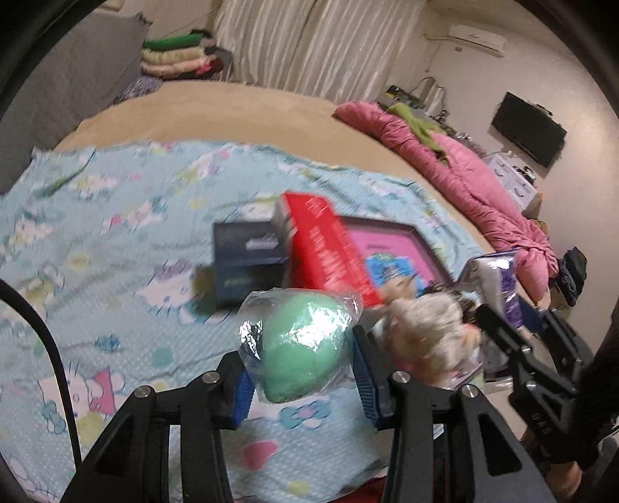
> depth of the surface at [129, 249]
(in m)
0.25 metres
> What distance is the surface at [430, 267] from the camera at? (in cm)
42 centimetres
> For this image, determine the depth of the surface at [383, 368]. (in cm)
8 centimetres
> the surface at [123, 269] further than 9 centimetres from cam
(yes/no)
Yes
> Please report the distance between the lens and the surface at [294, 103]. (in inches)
42 inches
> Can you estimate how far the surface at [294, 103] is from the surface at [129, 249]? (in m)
1.23 metres
